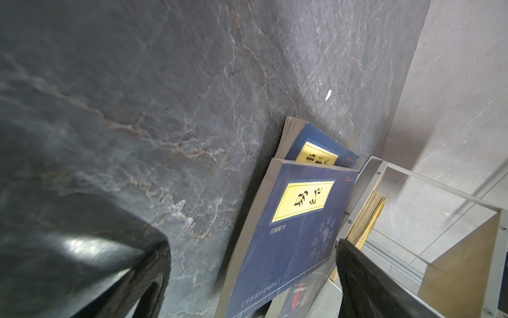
Q: I want to know how far the yellow label at [304, 198] is from the camera. Report lengths in millimeters.
A: 154
Q: lateral/vertical alignment correction for the navy book at [305, 145]
Report lengths in millimeters. Count right and down as positive.
A: [+40, -32]
Q: remaining fingertip advance to the navy book at [305, 145] (millimeters)?
A: 61
Q: So is the yellow label at [304, 198] left of the fingers, or right of them?
A: right
